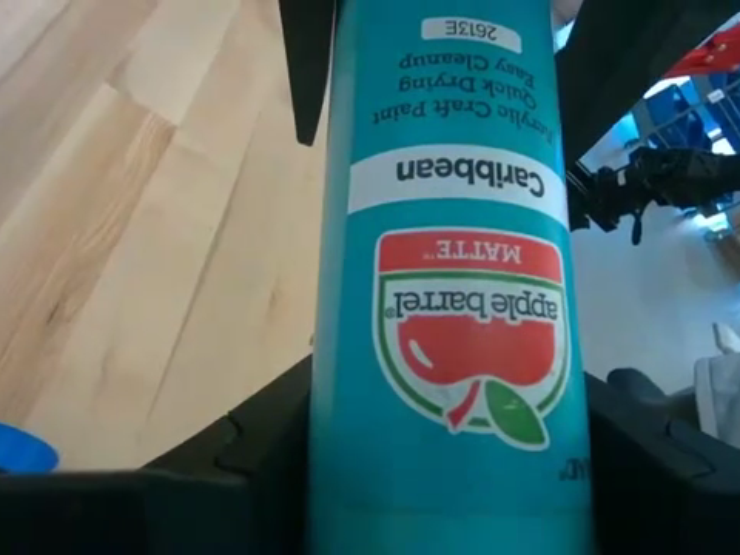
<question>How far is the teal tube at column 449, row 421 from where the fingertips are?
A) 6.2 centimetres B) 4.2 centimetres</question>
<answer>B) 4.2 centimetres</answer>
